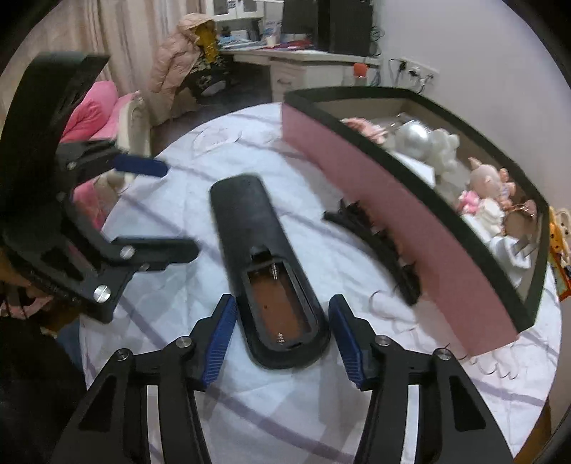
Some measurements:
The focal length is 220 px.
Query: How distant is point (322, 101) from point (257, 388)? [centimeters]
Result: 28 cm
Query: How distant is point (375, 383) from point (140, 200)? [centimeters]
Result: 23 cm
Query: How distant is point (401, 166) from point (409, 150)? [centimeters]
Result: 10 cm
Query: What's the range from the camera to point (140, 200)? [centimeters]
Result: 18 cm
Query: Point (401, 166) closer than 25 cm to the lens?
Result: yep
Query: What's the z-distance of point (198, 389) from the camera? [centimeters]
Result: 6 cm
